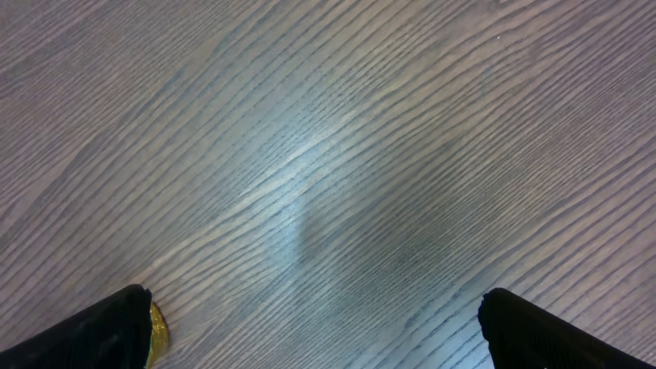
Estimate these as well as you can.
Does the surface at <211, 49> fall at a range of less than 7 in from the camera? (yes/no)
No.
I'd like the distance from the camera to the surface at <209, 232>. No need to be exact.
Approximately 11 in.
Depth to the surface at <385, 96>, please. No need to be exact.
Approximately 11 in.
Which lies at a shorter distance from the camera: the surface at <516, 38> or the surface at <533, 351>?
The surface at <533, 351>.
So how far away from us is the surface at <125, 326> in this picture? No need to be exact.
Approximately 3 in.
